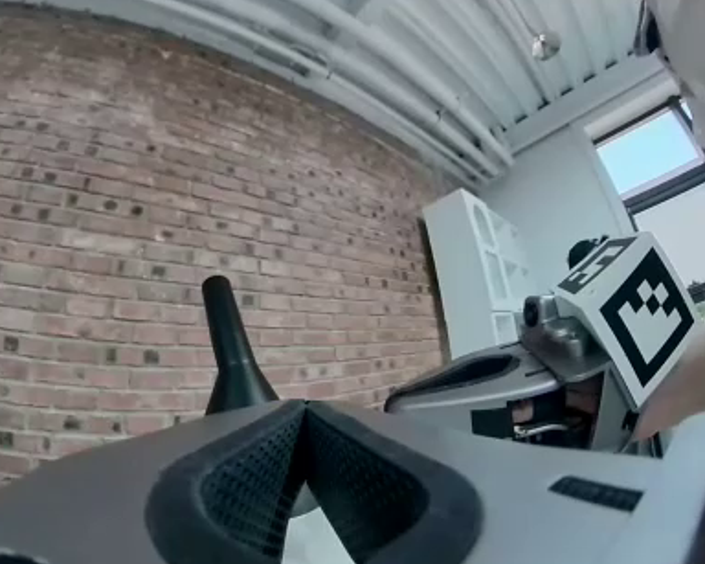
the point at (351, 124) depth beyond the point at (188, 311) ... 0.85 meters
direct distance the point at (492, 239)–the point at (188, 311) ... 1.54 meters
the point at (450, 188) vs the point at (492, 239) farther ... the point at (450, 188)
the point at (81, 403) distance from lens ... 0.44 meters
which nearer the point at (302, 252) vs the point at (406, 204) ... the point at (302, 252)
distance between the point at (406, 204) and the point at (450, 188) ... 0.87 meters
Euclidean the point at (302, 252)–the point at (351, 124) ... 1.00 meters
